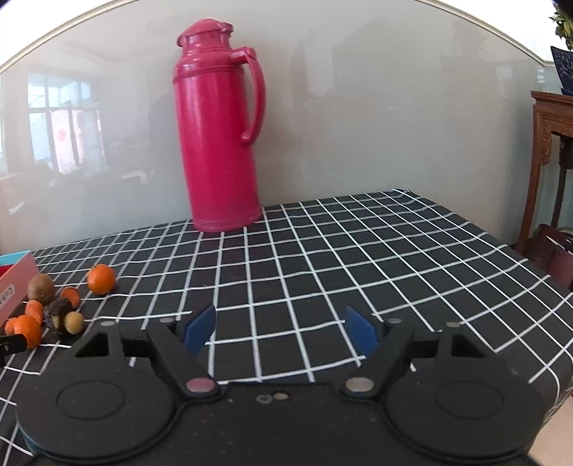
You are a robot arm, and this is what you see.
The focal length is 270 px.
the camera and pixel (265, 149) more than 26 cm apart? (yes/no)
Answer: yes
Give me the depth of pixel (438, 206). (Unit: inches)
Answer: around 18.7 in
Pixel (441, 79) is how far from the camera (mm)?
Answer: around 531 mm
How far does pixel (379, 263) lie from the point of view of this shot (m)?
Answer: around 0.317 m
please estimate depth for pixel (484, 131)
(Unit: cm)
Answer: around 60.3 cm
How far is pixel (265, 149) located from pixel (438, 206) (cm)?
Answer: around 37.0 cm
